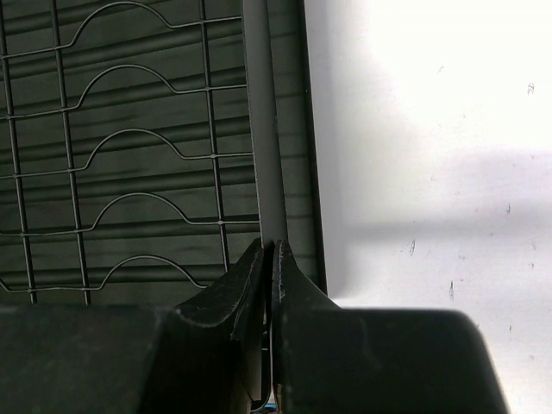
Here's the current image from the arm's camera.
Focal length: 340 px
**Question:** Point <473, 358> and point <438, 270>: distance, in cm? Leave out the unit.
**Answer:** 20.8

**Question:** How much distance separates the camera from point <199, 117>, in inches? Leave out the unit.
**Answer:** 8.2

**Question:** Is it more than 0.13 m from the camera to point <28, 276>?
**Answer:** Yes.

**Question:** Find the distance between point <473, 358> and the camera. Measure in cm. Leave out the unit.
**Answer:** 3.1

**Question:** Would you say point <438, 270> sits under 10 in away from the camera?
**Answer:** Yes.

